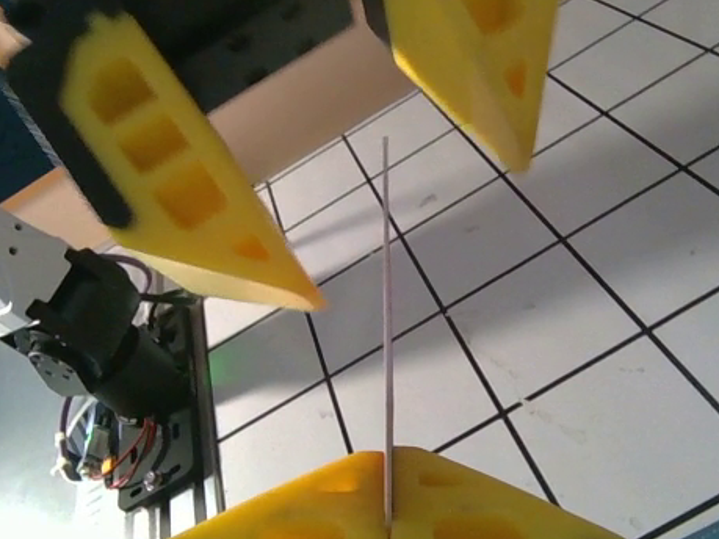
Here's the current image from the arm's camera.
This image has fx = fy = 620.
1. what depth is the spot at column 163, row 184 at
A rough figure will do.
113 millimeters
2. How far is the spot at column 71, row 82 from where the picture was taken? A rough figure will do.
112 millimeters
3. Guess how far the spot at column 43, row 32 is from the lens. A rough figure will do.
113 millimeters
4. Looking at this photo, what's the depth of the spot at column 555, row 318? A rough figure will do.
405 millimeters
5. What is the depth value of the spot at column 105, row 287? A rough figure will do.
453 millimeters
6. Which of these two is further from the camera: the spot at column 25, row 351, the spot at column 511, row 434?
the spot at column 25, row 351
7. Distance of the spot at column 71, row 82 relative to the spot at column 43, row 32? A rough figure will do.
12 millimeters
